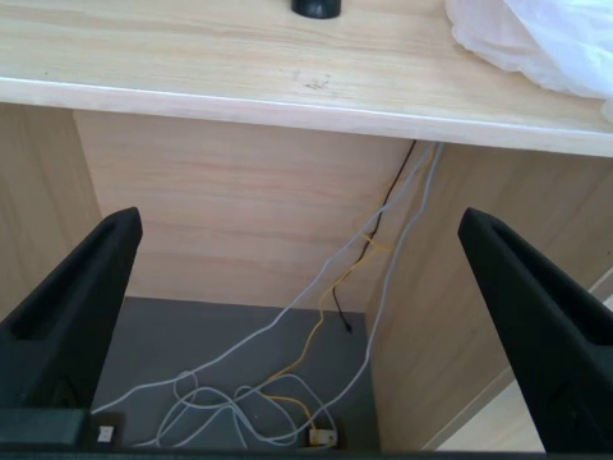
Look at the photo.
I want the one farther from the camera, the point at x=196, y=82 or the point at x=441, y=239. The point at x=441, y=239.
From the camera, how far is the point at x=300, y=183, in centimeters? Approx. 96.1 cm.
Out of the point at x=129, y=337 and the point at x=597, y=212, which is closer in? The point at x=597, y=212.
